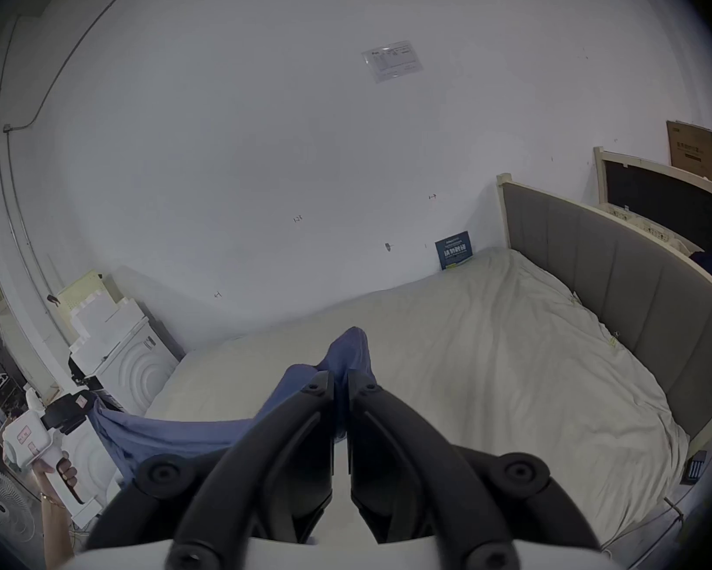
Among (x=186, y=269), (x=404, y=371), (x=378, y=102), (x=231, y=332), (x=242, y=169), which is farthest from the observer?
(x=231, y=332)

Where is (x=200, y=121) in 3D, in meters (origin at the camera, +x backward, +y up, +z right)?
(-0.837, 0.771, -0.728)

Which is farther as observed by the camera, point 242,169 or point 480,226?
point 480,226

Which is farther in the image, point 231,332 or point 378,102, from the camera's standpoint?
point 231,332

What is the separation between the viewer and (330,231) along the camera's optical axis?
44.10 inches

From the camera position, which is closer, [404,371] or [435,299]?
[404,371]

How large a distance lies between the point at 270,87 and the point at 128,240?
1271 mm

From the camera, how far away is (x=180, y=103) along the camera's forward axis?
775 millimetres

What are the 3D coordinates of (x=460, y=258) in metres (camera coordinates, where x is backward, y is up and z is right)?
(-1.182, 0.127, 0.532)

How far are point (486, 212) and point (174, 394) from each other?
183.2 centimetres

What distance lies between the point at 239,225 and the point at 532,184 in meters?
1.493

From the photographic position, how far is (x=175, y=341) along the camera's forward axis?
147.6 cm

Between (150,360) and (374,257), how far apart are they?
1.518 metres

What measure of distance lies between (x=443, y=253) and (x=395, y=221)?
291 millimetres

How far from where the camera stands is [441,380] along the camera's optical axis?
633 mm

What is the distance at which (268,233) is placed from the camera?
1.120 metres

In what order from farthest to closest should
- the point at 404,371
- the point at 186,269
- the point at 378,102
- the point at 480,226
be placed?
the point at 186,269
the point at 480,226
the point at 378,102
the point at 404,371

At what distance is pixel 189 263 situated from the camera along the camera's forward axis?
3.892 ft

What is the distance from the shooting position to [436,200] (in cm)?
105.0

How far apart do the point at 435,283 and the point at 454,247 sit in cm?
23.4

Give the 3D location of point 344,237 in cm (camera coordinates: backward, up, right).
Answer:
(-113.5, 21.9, -5.1)

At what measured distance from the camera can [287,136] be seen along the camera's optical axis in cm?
91.0

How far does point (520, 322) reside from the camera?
0.652 metres
